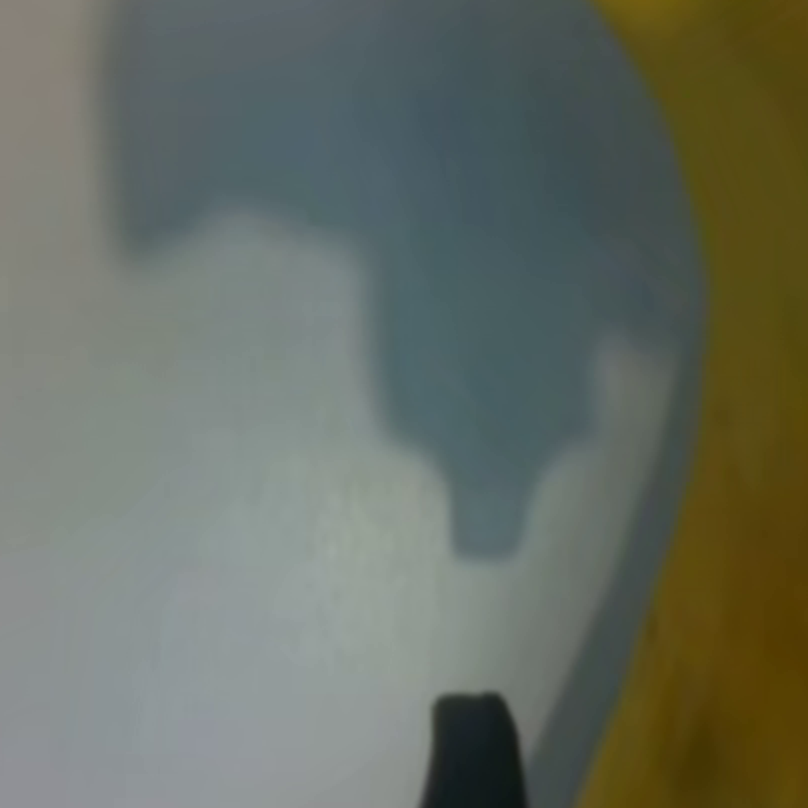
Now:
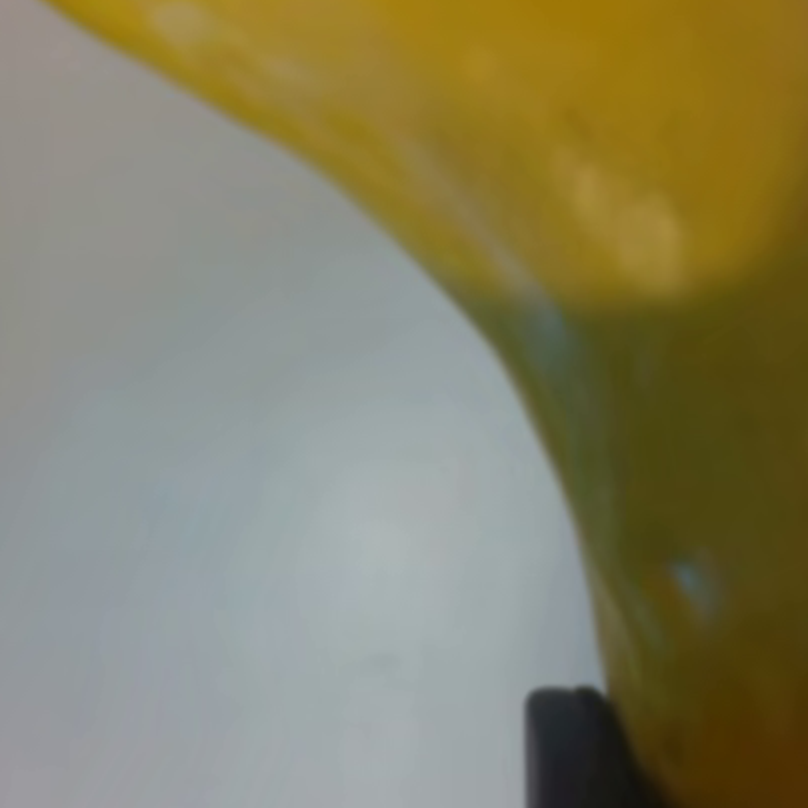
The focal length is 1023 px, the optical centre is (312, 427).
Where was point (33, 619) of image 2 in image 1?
out of view
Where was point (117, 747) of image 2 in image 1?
out of view
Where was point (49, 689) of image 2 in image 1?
out of view
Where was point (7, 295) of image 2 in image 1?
out of view
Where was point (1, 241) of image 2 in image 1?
out of view
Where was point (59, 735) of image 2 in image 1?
out of view
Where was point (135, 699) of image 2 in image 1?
out of view
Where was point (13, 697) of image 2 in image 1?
out of view
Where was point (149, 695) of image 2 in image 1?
out of view
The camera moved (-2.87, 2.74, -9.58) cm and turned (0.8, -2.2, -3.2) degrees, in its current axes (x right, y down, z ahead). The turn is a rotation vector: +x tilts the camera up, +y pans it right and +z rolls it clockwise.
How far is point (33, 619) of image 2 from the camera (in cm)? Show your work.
Match in image 1: out of view, so can't triangulate
Depth by eye: about 26.1 cm
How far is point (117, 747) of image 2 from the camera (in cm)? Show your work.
Match in image 1: out of view, so can't triangulate
Depth by eye: about 26.6 cm
